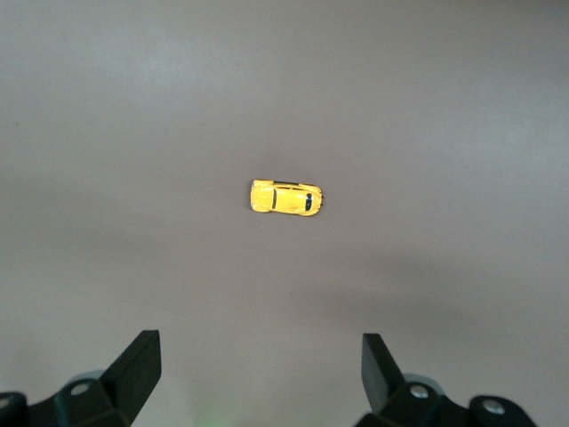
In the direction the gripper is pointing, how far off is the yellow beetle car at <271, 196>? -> 34.0 centimeters
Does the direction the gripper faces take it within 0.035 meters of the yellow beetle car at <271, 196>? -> Nope
